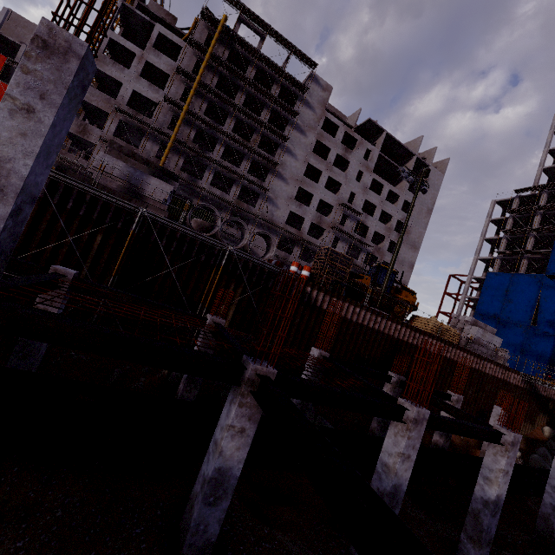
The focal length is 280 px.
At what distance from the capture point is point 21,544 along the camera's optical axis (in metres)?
4.94

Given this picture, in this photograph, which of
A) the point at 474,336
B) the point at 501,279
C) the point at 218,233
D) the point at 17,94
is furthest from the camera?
the point at 501,279

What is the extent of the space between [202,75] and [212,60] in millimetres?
2324

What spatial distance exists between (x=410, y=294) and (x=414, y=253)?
1279 inches

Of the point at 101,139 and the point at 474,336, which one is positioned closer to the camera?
the point at 474,336

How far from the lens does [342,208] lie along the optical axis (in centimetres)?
4559

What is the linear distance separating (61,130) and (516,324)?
56078 millimetres

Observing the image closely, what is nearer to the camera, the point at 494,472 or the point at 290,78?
the point at 494,472

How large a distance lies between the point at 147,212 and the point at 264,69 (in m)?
38.2

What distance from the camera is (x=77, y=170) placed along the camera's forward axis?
31453 mm

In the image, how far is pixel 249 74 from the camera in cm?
3822

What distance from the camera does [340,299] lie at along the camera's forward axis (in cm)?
1778

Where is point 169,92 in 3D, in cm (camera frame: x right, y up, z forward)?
(-1345, 2306, 3456)

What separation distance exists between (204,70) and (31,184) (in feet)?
126

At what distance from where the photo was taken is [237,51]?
123 feet

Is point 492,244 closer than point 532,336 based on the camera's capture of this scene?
No

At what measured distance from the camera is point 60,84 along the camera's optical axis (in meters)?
4.12

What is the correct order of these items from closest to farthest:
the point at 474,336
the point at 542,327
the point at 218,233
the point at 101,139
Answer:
the point at 218,233
the point at 474,336
the point at 101,139
the point at 542,327

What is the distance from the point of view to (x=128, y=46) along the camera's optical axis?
107 ft

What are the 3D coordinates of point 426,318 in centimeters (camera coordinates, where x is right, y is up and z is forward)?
(1345, -372, 2509)

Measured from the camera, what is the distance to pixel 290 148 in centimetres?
4134

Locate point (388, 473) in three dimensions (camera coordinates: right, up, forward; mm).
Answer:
(3018, -5296, 7516)

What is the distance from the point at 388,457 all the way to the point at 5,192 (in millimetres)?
10025
